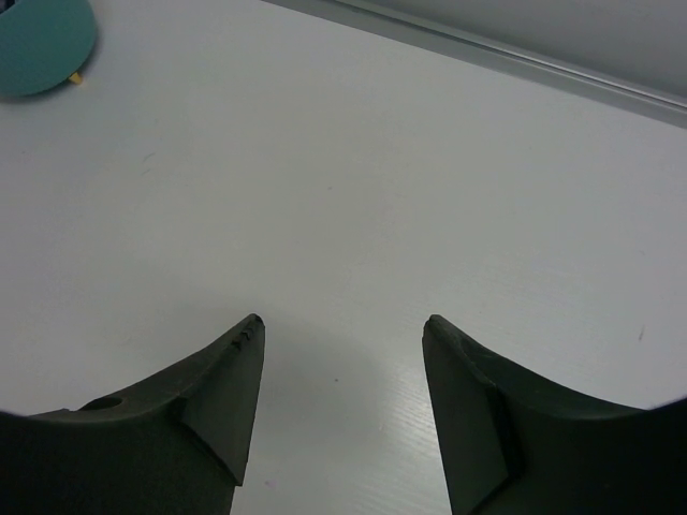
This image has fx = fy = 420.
From where the picture was taken, point (x=519, y=479) is about 68 millimetres away.
The z-distance from the camera to point (x=96, y=74) is 433 millimetres.
Taking depth into account, point (x=149, y=69) and point (x=519, y=479) are 493 millimetres apart.
The actual distance between point (x=501, y=16) and point (x=398, y=332) is close to 353 millimetres.
The nearer to the camera, of point (x=398, y=332) and point (x=501, y=16), is point (x=398, y=332).
The photo places point (x=288, y=189) at a depth of 390 millimetres.
By my estimate, point (x=164, y=112) is 418 millimetres from the camera.
Relative to the camera, point (x=149, y=69) sits at a depth of 434 millimetres.
